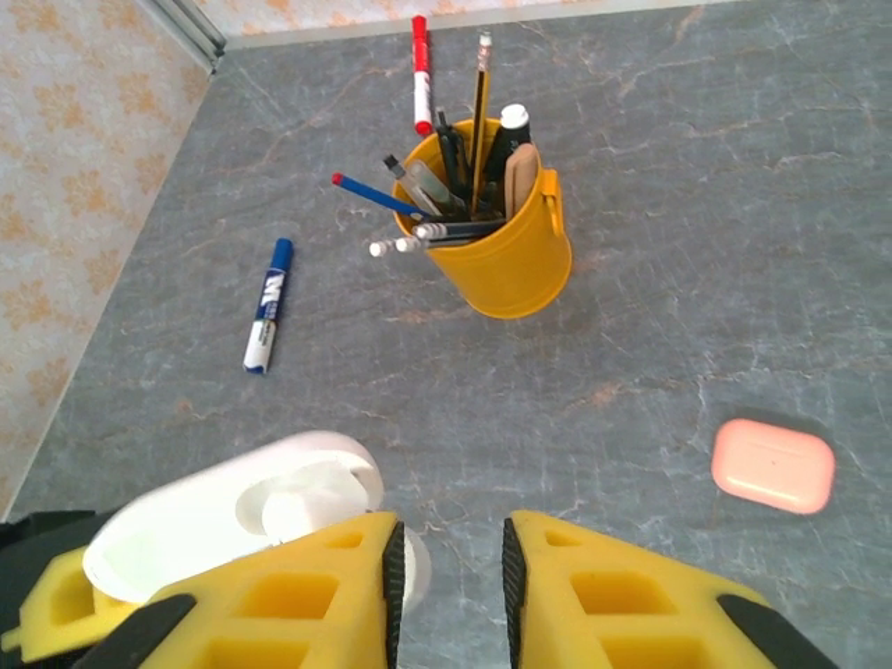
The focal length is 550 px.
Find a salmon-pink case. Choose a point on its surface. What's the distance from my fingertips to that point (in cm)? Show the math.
Where the fingertips would meet: at (453, 534), depth ≈ 9.3 cm
Salmon-pink case: at (772, 466), depth ≈ 30.2 cm
Ahead = object depth − fingertip depth = 30.2 − 9.3 = 20.9 cm
Right of the fingertips ≈ 17.9 cm
Down from the fingertips ≈ 4.1 cm
Distance = √(ahead² + right² + down²) = √(20.9² + 17.9² + 4.1²) = 27.8 cm
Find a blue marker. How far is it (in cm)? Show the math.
Location: (258, 351)
Opposite edges: (254, 372), (283, 238)
Size in pixels = √((283 − 254)² + (372 − 238)²) = 137 px
Real size ≈ 12.9 cm
Depth = focal length × real size ÷ size in pixels = 550 × 12.9 ÷ 137 = 51.8 cm
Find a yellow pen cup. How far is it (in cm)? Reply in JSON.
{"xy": [509, 275], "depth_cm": 35.5}
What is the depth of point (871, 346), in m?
0.322
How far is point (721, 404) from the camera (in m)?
0.341
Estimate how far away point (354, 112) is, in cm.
55.8
